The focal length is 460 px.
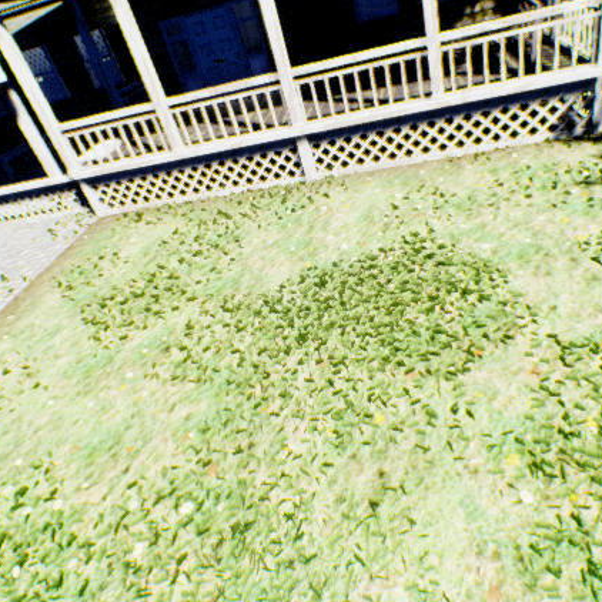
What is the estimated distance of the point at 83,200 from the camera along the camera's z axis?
11522mm

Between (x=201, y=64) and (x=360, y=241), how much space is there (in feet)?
25.7

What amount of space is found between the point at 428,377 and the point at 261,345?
6.39 feet

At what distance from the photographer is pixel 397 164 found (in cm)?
839

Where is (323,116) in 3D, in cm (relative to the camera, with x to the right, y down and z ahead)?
(44, -367, 871)

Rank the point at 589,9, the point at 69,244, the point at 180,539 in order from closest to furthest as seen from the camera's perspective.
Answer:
the point at 180,539, the point at 589,9, the point at 69,244

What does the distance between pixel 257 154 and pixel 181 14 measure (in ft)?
16.5

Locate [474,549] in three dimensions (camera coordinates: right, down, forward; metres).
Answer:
(1.17, 1.66, 3.24)

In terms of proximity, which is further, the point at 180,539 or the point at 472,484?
the point at 180,539

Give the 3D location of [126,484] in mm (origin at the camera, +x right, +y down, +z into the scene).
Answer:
(-1607, 1663, 4390)

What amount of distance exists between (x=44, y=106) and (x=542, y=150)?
934cm

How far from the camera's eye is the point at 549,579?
300 centimetres

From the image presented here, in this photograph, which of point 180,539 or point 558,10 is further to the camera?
point 558,10

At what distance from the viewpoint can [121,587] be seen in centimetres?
367

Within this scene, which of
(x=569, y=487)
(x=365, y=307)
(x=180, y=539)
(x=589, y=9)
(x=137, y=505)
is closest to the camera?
(x=569, y=487)

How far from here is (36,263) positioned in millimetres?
9048

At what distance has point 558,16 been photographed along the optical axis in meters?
8.42

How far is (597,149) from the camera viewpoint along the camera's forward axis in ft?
23.1

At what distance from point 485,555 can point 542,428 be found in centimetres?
113

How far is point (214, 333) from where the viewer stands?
5.81 m

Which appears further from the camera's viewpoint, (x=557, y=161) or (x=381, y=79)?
(x=381, y=79)

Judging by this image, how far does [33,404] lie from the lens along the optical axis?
5637mm

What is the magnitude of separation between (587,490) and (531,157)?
575 cm
